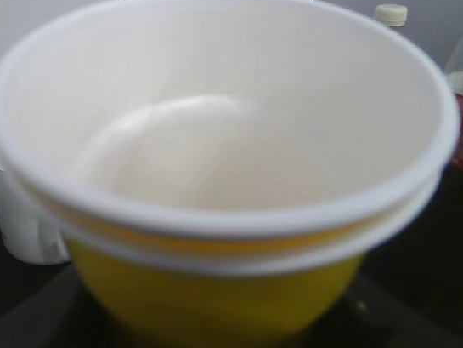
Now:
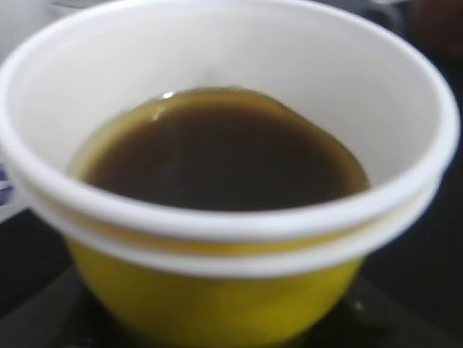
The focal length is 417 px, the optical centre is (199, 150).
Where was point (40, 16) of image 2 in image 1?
out of view
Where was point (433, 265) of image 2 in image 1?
out of view
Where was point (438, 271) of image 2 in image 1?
out of view
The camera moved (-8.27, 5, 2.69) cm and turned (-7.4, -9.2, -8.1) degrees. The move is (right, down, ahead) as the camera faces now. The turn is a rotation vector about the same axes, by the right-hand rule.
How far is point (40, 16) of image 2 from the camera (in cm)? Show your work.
Same point in image 1: out of view, so can't triangulate
Depth by eye ≈ 32.1 cm
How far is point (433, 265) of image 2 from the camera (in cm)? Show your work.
Same point in image 1: out of view, so can't triangulate
Depth by eye ≈ 22.8 cm
